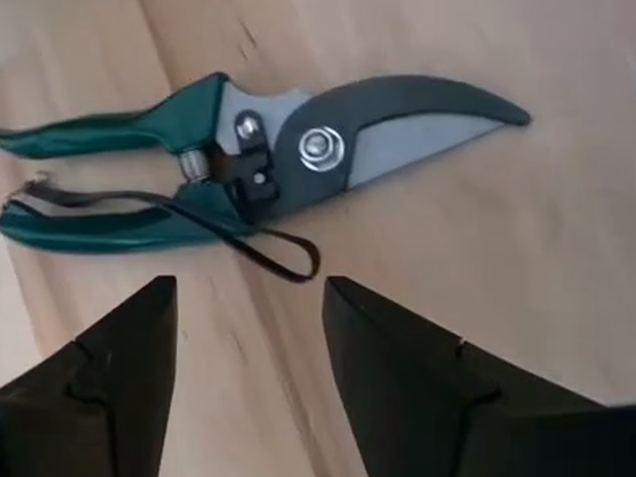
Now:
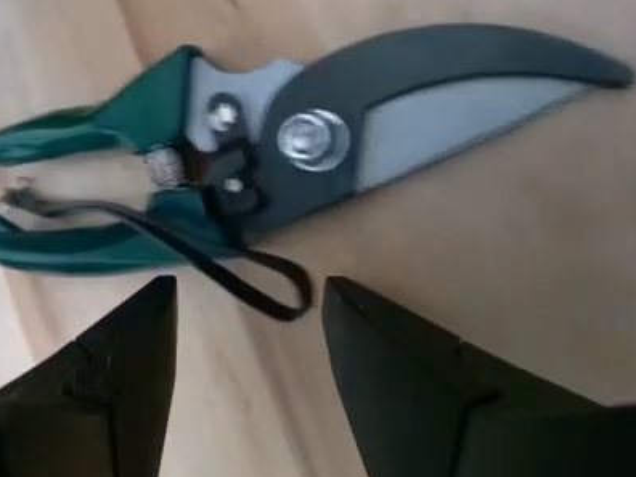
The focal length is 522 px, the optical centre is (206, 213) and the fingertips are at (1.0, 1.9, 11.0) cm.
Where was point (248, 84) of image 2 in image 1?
[269, 105]
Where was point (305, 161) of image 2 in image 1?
[314, 163]
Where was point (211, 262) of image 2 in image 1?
[233, 238]
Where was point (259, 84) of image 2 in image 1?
[278, 105]
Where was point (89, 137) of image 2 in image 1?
[128, 137]
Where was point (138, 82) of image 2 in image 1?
[176, 97]
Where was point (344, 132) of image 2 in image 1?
[341, 144]
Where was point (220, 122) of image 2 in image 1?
[245, 132]
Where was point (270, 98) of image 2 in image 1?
[286, 117]
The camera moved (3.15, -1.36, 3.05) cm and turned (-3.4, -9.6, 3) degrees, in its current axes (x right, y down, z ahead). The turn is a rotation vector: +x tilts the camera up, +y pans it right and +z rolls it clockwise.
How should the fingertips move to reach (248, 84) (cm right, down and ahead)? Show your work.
In image 1: (269, 105)
Lens distortion: small
Corrected for the turn = (269, 105) rotated by (3.4, 9.6, -3) degrees = (355, 62)
Shift in x = 355 - 248 = 107 px
Pixels from centre = 355 - 206 = 149 px
Depth = (focal length * move right - pixels from centre * move ahead) / shift = (522 * 3.15 - 149 * 3.05) / 107 = (1644.3 - 454.45) / 107 = 1189.85 / 107 = 11.1 cm
Right of the camera = (x - centre x) * depth / focal length = (248 - 206) * 11.1 / 522 = 0.9 cm
Down from the camera = (y - centre y) * depth / focal length = (84 - 213) * 11.1 / 522 = -2.7 cm
From the fingertips = (right, down, depth) - fingertips = (0.9, -2.7, 11.1) - (1.0, 1.9, 11.0) = (-0.1, -4.6, 0.1) cm
If I closed now, would that point be between the fingertips? no
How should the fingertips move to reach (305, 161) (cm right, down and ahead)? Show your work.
In image 1: (314, 163)
Lens distortion: small
Corrected for the turn = (314, 163) rotated by (3.4, 9.6, -3) degrees = (407, 120)
Shift in x = 407 - 305 = 102 px
Pixels from centre = 407 - 206 = 201 px
Depth = (focal length * move right - pixels from centre * move ahead) / shift = (522 * 3.15 - 201 * 3.05) / 102 = (1644.3 - 613.05) / 102 = 1031.25 / 102 = 10.1 cm
Right of the camera = (x - centre x) * depth / focal length = (305 - 206) * 10.1 / 522 = 1.9 cm
Down from the camera = (y - centre y) * depth / focal length = (161 - 213) * 10.1 / 522 = -1.0 cm
From the fingertips = (right, down, depth) - fingertips = (1.9, -1.0, 10.1) - (1.0, 1.9, 11.0) = (0.9, -2.9, -0.9) cm
If I closed now, would that point be between the fingertips? no
